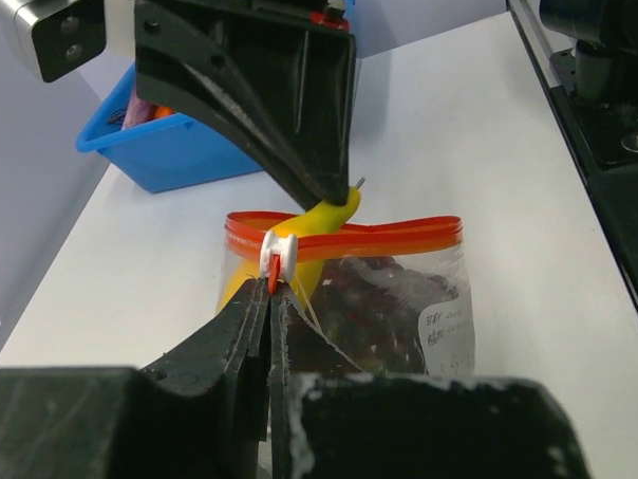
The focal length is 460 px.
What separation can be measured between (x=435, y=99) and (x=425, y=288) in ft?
1.438

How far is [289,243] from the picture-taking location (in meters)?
0.138

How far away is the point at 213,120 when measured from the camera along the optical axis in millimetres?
228

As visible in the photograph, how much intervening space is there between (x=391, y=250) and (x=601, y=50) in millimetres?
365

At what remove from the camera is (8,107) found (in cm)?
67.7

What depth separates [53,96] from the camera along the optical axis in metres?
0.761

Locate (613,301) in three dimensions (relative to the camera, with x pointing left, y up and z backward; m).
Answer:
(-0.214, -0.045, -0.347)

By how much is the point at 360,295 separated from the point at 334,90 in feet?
0.325

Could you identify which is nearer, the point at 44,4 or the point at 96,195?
the point at 44,4

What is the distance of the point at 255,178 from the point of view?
2.024 ft

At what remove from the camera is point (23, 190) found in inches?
26.96

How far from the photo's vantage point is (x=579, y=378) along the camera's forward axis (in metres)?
0.322

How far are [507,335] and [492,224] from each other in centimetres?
11.3

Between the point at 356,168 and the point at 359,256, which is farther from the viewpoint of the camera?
the point at 356,168

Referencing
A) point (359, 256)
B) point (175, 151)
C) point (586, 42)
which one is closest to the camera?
point (359, 256)

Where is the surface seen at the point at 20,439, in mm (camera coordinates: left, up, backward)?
(20, -13, -29)

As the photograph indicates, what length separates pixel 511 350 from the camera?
0.349m

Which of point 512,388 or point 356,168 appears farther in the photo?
point 356,168

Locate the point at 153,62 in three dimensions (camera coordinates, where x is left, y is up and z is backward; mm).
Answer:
(81, 86, -218)

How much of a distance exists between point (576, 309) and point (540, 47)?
36.8 centimetres

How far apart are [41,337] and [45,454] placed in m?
0.638

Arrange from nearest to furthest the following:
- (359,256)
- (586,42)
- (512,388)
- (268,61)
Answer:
1. (512,388)
2. (359,256)
3. (268,61)
4. (586,42)

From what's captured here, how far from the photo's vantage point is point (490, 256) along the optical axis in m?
0.408
